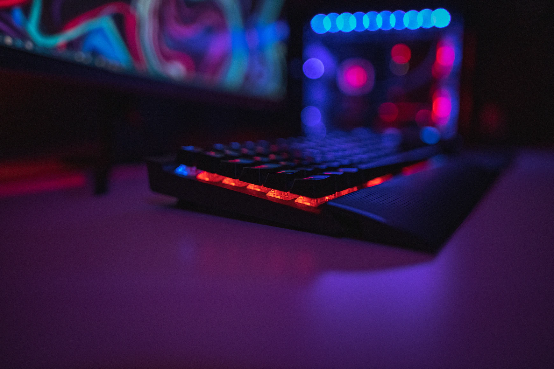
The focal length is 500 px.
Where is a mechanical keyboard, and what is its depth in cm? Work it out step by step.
Position in the image: (333, 184)
Opposite edges: (151, 172), (480, 195)
Size in pixels = √((480 − 151)² + (195 − 172)²) = 330 px
Real size ≈ 25.0 cm
Distance = focal length × real size ÷ size in pixels = 500 × 25.0 ÷ 330 = 37.9 cm
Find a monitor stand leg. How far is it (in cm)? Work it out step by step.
Position in the image: (106, 141)
Opposite edges: (100, 194), (111, 93)
Size in pixels = √((111 − 100)² + (194 − 93)²) = 102 px
Real size ≈ 9.5 cm
Distance = focal length × real size ÷ size in pixels = 500 × 9.5 ÷ 102 = 46.6 cm
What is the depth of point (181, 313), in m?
0.254
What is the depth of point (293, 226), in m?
0.358
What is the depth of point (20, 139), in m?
0.540
